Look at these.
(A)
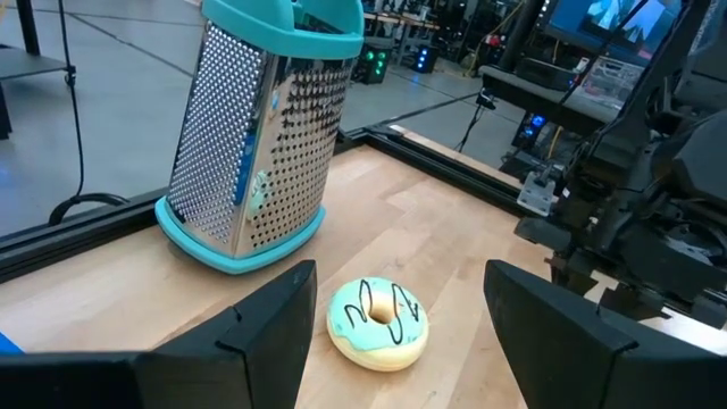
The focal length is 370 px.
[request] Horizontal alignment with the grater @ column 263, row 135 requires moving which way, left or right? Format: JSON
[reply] {"value": "left"}
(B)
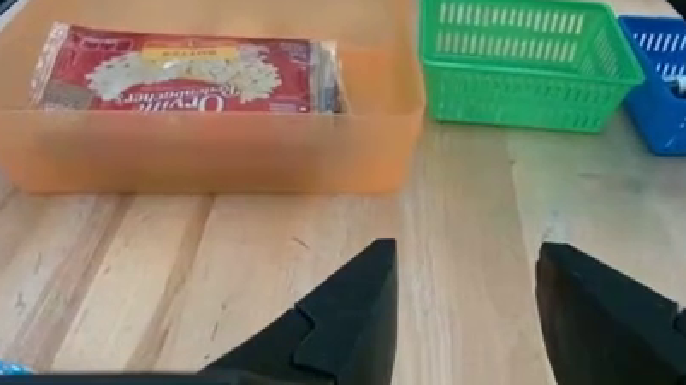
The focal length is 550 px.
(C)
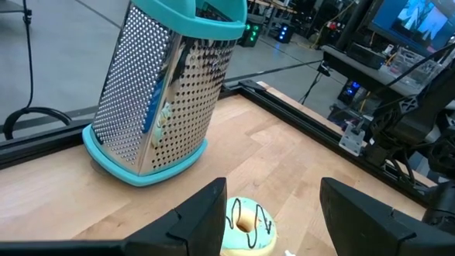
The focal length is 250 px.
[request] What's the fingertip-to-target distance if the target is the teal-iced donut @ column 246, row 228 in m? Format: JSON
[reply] {"value_m": 0.197}
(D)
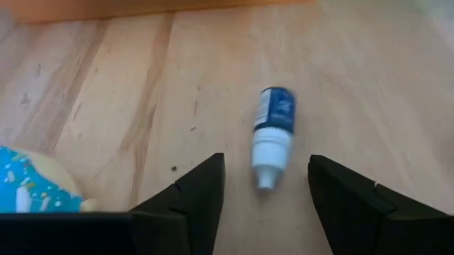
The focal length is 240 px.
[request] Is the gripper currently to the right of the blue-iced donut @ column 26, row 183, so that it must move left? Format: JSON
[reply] {"value": true}
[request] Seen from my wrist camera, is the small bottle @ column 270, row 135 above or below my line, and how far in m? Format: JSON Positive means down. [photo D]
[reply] {"down_m": -0.013}
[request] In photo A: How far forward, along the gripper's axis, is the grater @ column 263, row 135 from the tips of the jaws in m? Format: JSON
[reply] {"value_m": 0.160}
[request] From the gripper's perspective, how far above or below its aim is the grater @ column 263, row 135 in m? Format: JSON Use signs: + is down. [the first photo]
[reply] {"down_m": -0.016}
